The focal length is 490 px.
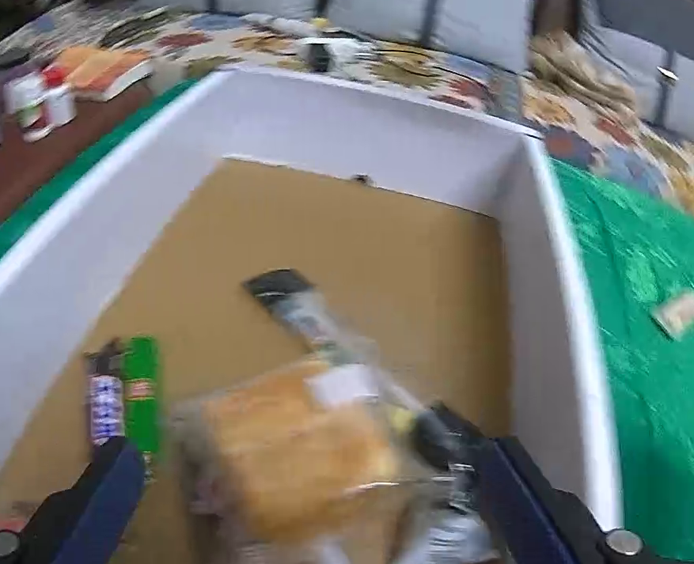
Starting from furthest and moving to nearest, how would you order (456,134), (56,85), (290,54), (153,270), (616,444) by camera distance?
1. (290,54)
2. (56,85)
3. (456,134)
4. (153,270)
5. (616,444)

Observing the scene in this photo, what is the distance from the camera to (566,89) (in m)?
1.17

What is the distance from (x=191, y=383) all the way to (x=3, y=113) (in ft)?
2.34

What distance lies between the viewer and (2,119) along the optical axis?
67.4 centimetres

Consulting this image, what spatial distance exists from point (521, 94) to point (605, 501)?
1089 mm

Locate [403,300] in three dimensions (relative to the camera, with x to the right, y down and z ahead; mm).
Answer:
(46, 15, 393)

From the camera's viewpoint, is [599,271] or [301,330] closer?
[301,330]

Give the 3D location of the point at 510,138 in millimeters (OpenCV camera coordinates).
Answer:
(159, -139, 440)

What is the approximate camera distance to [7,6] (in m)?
0.98

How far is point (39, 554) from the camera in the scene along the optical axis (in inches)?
2.26

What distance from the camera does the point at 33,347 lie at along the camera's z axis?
10.09 inches

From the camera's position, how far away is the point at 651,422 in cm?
32.7

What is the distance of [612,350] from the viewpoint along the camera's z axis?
38.1cm

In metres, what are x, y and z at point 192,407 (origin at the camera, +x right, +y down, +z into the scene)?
(-0.097, 0.079, 0.290)

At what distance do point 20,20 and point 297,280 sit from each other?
4.463ft

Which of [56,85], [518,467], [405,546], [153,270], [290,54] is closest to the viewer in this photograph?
[518,467]

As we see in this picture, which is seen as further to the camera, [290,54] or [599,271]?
[290,54]

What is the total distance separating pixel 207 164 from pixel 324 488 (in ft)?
1.20

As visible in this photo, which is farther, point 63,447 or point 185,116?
point 185,116

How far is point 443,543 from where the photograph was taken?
0.24 metres

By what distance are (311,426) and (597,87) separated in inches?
49.88

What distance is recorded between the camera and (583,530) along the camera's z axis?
7.0cm

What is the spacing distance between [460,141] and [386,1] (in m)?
0.94
